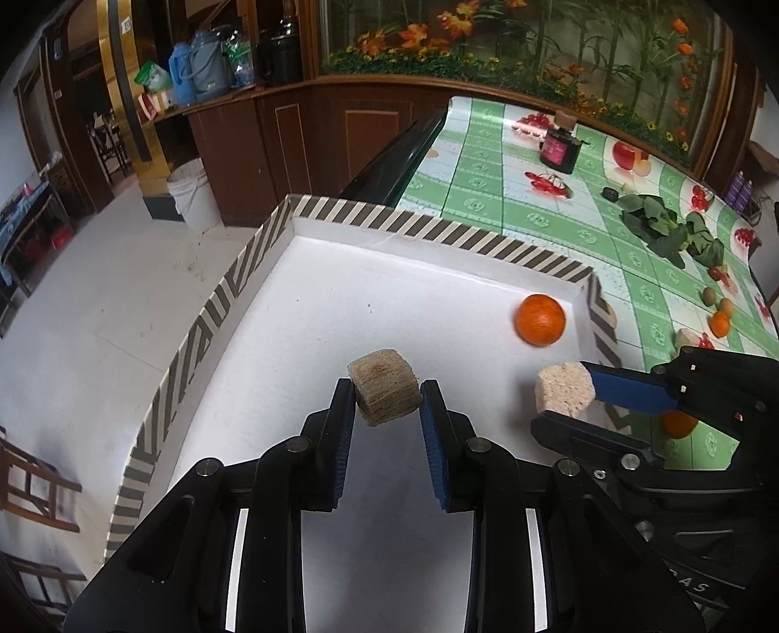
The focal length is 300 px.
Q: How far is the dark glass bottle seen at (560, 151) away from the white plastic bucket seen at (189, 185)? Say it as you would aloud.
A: Sixty-five inches
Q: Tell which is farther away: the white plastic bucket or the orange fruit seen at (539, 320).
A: The white plastic bucket
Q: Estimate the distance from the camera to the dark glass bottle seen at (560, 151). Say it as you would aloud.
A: Thirteen inches
